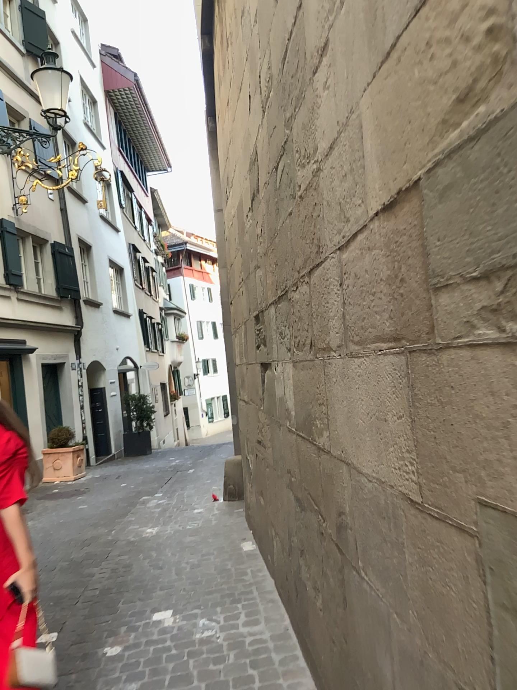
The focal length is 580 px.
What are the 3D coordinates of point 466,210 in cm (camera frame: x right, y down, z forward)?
(31, -19, 86)

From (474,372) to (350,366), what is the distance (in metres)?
0.65

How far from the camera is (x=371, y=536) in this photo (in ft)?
4.73

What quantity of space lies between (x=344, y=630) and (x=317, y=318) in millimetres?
970

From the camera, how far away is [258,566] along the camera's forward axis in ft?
12.5

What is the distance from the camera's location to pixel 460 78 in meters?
0.86

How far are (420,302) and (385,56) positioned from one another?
50 cm

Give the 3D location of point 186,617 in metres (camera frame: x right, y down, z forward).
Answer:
(-0.39, 1.53, 3.14)

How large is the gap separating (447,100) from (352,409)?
2.74 feet

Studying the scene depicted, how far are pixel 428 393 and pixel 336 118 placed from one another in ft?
2.66

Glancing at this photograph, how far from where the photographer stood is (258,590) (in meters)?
3.40

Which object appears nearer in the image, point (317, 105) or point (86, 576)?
point (317, 105)

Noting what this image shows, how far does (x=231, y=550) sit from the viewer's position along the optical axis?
4262 millimetres

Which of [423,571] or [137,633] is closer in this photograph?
[423,571]

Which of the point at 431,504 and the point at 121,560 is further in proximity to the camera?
the point at 121,560

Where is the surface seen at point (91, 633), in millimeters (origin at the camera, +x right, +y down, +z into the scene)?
(-909, 1622, 3156)

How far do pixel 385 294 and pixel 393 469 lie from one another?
38 cm

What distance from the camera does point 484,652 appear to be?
0.92 meters

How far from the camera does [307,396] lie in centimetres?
210

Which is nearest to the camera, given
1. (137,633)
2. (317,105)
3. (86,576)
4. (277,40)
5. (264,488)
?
(317,105)

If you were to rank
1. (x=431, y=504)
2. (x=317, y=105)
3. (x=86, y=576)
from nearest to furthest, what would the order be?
(x=431, y=504) → (x=317, y=105) → (x=86, y=576)

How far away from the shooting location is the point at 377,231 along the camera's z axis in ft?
4.11

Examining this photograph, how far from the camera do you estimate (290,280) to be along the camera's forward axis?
2.30 metres
